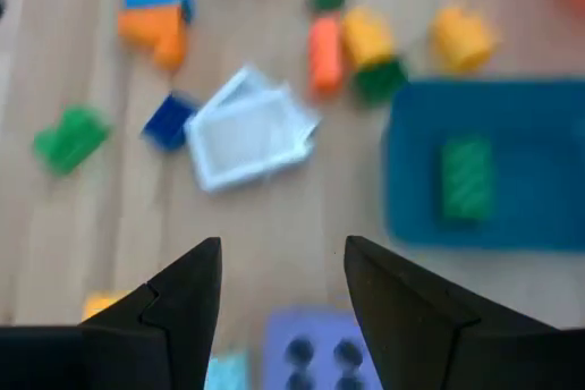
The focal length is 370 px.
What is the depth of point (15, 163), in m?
0.366
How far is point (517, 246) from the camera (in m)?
0.282
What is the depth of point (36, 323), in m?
0.320
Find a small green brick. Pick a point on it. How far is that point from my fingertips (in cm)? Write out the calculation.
Where the fingertips would meet: pixel (281, 250), depth ≈ 10.9 cm
Small green brick: pixel (467, 164), depth ≈ 29.4 cm
Ahead = object depth - fingertip depth = 29.4 - 10.9 = 18.5 cm
Right of the fingertips ≈ 16.9 cm
Down from the fingertips ≈ -3.8 cm
Total distance = sqrt(ahead^2 + right^2 + down^2) = sqrt(18.5^2 + 16.9^2 + (-3.8)^2) = 25.3 cm
